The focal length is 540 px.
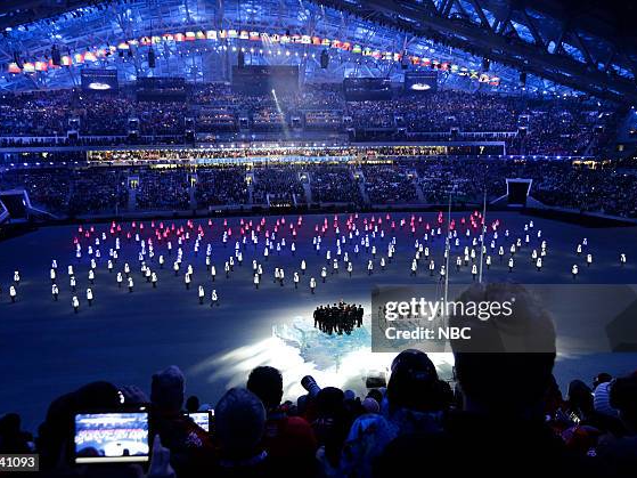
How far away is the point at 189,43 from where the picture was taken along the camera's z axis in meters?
63.6

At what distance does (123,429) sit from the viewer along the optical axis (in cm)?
362

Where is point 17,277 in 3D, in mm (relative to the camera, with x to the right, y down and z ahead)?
(-12682, 1633, 22730)

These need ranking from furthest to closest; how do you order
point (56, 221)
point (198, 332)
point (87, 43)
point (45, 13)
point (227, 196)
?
1. point (87, 43)
2. point (227, 196)
3. point (56, 221)
4. point (45, 13)
5. point (198, 332)

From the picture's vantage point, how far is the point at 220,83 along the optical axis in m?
67.6

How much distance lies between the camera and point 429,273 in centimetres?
2428

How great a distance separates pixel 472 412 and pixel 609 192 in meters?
50.2

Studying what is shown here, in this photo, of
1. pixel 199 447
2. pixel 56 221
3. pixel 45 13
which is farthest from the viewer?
pixel 56 221

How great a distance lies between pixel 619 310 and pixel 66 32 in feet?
172

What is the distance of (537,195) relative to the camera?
4927 cm

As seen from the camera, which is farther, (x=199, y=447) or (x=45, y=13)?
(x=45, y=13)

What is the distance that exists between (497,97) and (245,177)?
34.3 metres

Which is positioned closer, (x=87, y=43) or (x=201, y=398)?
(x=201, y=398)

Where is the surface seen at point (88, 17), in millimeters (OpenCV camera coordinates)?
(-20862, -20033, 48978)

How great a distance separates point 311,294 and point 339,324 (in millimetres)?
5305

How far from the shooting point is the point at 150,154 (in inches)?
2123

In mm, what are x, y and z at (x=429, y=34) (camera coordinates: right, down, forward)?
(6547, -12092, 32404)

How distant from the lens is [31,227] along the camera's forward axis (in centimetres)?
3827

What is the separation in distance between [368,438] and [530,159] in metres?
59.3

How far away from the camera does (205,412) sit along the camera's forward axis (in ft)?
17.6

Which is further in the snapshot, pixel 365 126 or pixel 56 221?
pixel 365 126

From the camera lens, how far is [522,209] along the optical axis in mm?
47166

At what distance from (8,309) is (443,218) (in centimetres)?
3097
